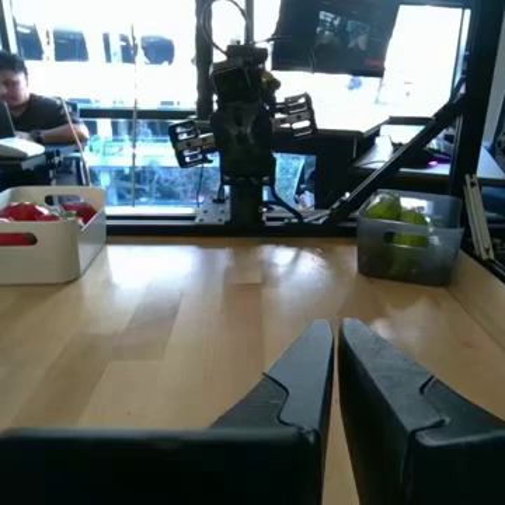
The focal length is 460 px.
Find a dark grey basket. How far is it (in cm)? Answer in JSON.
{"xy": [418, 265], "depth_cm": 59.8}
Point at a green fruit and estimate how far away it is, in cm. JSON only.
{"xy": [383, 209], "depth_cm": 65.8}
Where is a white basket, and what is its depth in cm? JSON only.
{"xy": [49, 261], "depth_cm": 55.6}
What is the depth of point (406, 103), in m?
3.554
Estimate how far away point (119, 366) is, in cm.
41.0
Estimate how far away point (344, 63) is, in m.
1.249
